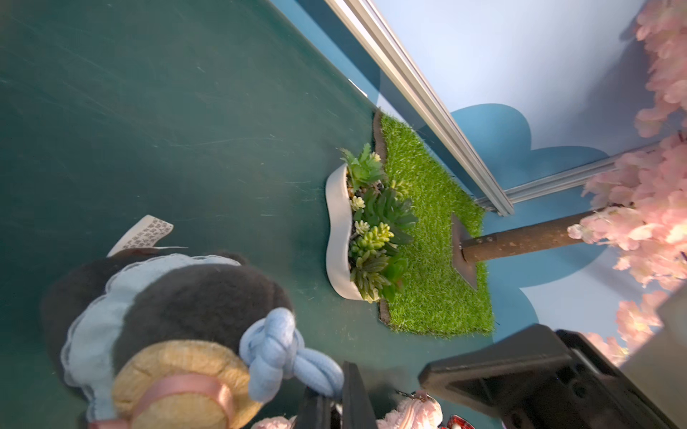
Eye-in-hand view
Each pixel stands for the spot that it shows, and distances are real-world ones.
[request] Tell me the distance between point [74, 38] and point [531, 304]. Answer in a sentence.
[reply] The real-world distance between point [74, 38] and point [531, 304] is approximately 85.4 centimetres.
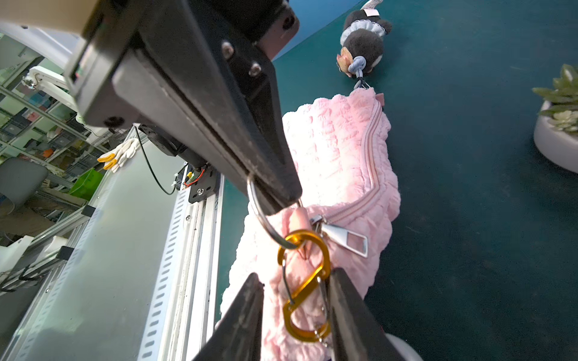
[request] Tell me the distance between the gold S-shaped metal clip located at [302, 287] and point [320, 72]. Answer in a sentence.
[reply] The real-world distance between the gold S-shaped metal clip located at [302, 287] and point [320, 72] is approximately 44.6 centimetres.
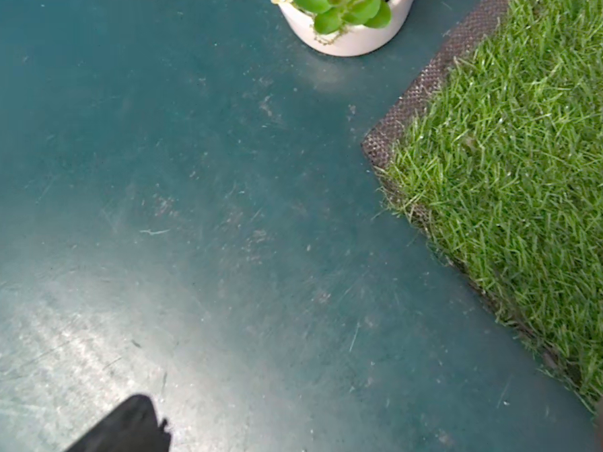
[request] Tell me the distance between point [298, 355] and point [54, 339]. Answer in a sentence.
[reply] The real-world distance between point [298, 355] and point [54, 339] is approximately 12.6 centimetres.
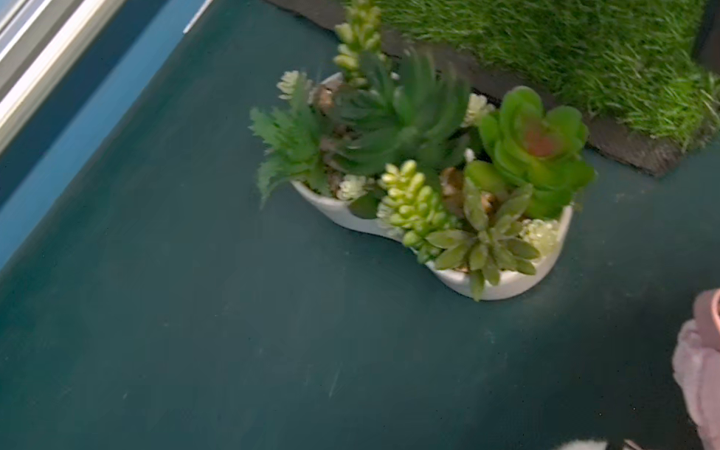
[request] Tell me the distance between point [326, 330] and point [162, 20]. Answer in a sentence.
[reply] The real-world distance between point [326, 330] and point [162, 20] is approximately 24.7 centimetres.
